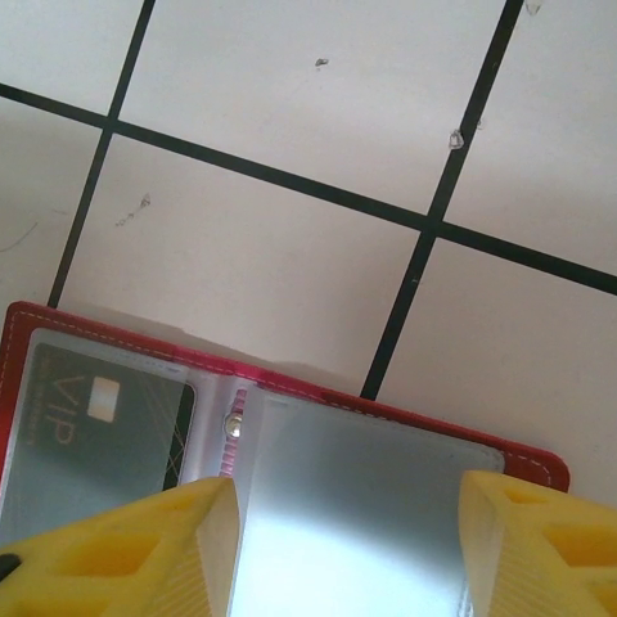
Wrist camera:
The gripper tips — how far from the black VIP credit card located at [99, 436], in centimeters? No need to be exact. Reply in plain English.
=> Straight-line range from the fingertips to the black VIP credit card located at [99, 436]: 8 cm.
